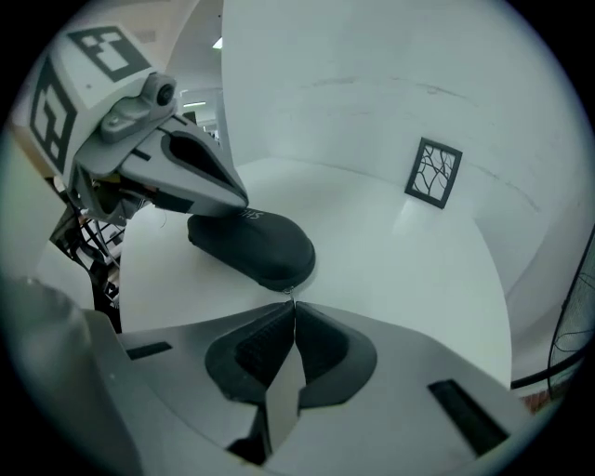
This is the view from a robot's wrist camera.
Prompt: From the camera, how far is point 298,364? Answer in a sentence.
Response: From the viewpoint of this photo, point 298,364 is 99 millimetres away.

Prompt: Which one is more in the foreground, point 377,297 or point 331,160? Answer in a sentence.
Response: Between point 331,160 and point 377,297, the nearer to the camera turns out to be point 377,297.

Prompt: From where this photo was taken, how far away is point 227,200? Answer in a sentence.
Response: From the viewpoint of this photo, point 227,200 is 108 millimetres away.

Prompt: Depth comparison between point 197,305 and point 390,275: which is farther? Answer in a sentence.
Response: Comparing point 390,275 and point 197,305, the more distant object is point 390,275.

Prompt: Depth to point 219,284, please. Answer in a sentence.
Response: Point 219,284 sits 143 millimetres from the camera.

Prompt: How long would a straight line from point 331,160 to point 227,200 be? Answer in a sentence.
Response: The distance from point 331,160 to point 227,200 is 451 millimetres.

